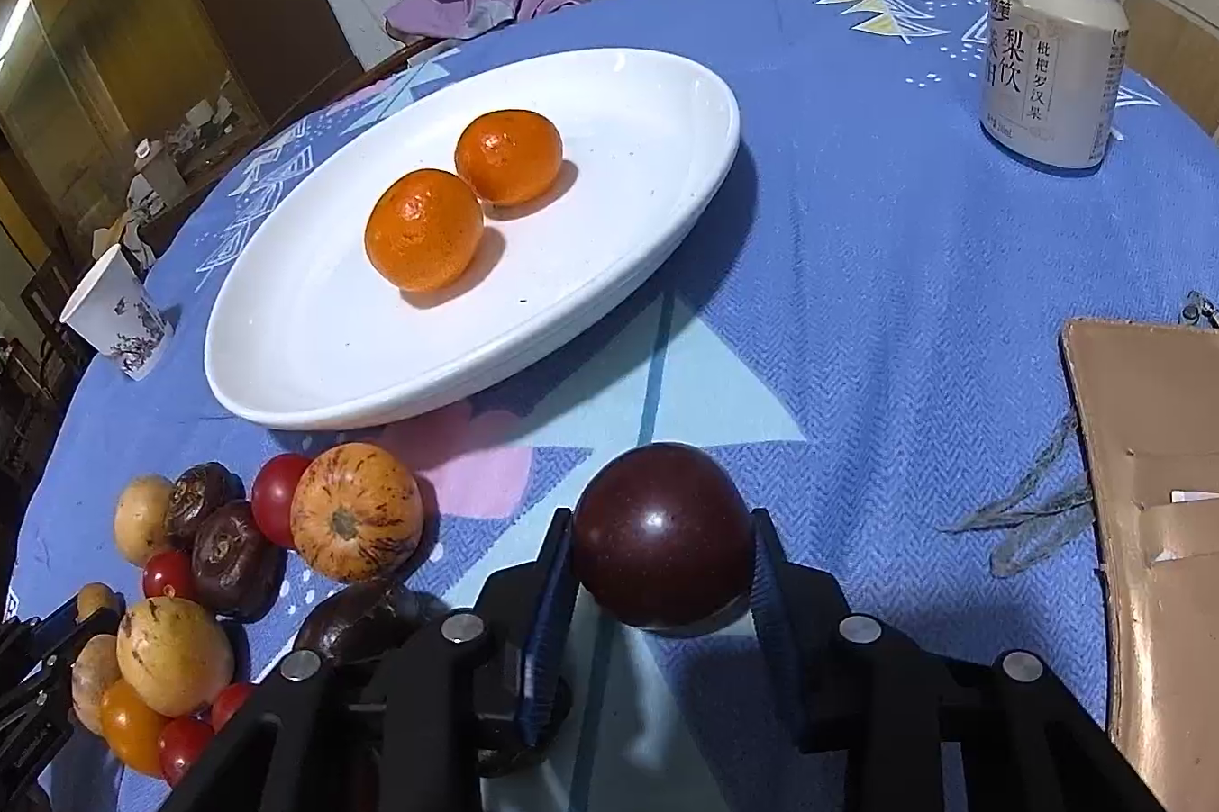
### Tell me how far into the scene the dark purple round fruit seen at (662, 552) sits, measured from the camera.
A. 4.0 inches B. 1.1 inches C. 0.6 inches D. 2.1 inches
A.

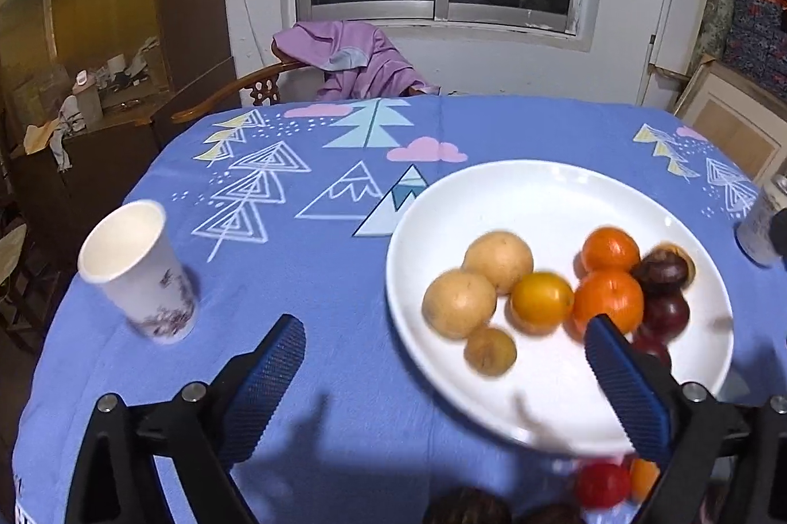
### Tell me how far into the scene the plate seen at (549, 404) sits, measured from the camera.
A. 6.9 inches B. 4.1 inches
A.

